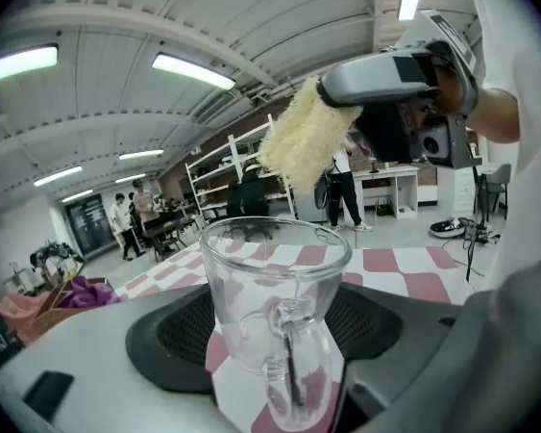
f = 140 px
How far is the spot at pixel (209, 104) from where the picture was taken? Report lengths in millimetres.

2399 millimetres

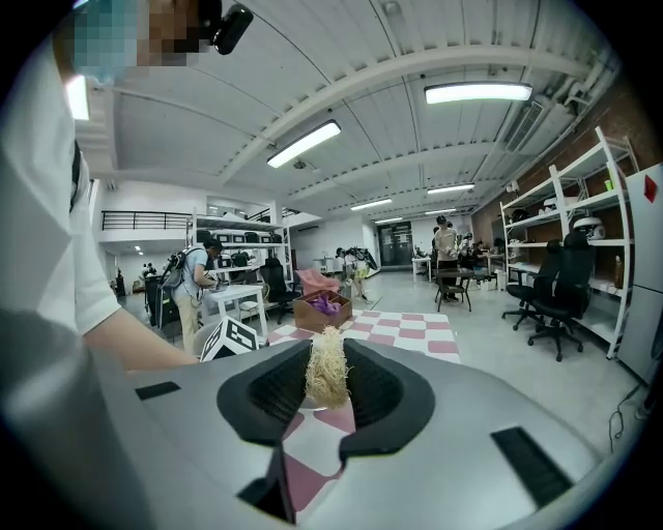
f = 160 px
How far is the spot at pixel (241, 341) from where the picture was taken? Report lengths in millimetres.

187 millimetres

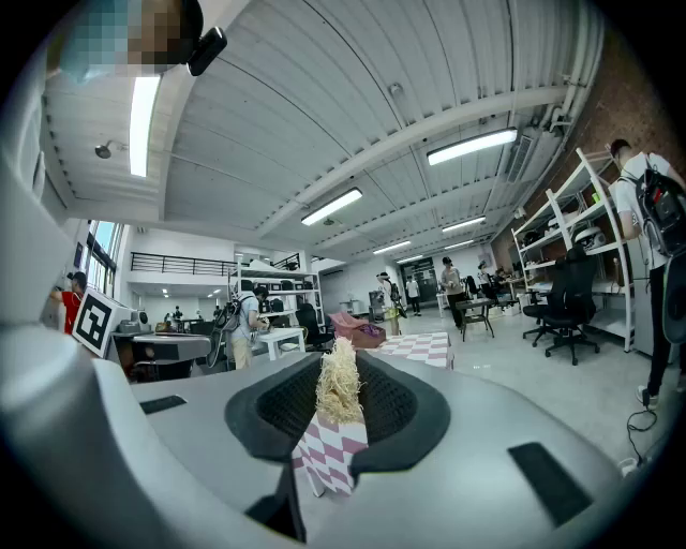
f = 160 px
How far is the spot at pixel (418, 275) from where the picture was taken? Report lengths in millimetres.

5686 millimetres

